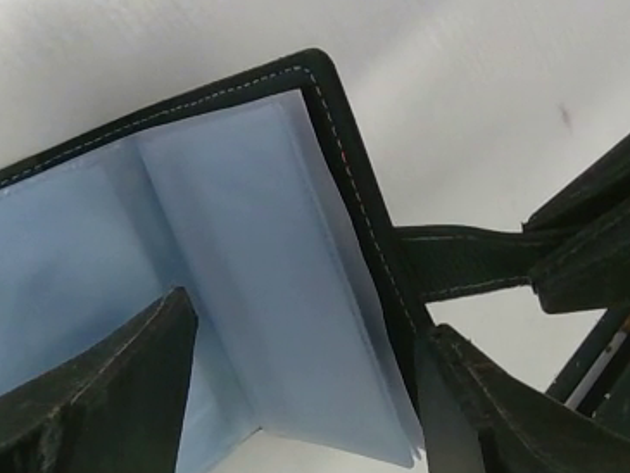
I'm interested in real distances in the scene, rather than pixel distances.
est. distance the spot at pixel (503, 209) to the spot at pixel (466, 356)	157 millimetres
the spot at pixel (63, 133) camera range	179 millimetres
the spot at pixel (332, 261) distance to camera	146 millimetres
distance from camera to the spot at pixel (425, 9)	235 millimetres
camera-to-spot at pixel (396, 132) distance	232 millimetres
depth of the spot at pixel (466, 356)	114 millimetres
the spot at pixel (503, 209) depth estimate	261 millimetres
